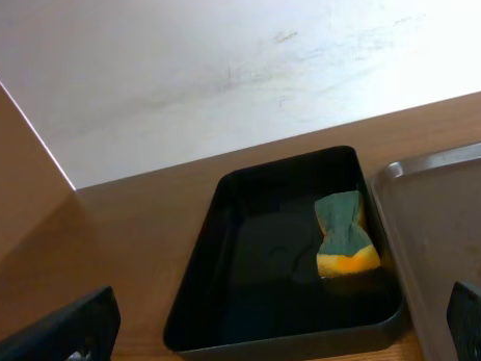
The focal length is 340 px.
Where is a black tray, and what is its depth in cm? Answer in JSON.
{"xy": [260, 315], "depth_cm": 30.3}
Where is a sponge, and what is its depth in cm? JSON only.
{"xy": [348, 255], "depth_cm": 29.9}
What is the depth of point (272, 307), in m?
0.307
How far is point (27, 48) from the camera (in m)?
0.572
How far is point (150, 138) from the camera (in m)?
0.643
